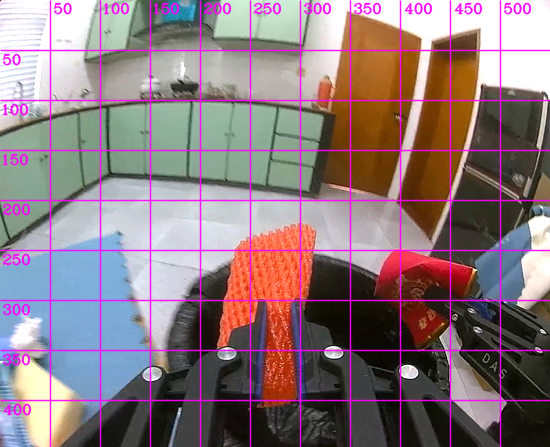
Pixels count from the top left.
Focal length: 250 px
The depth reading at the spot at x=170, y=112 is 1.8m.
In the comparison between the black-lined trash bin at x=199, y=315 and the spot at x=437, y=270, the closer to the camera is the spot at x=437, y=270.
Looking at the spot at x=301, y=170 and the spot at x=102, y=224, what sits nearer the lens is the spot at x=102, y=224.
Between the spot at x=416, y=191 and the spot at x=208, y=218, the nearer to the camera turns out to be the spot at x=208, y=218.
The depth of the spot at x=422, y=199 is 2.1m.
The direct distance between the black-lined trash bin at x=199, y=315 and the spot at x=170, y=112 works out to 2.0m.
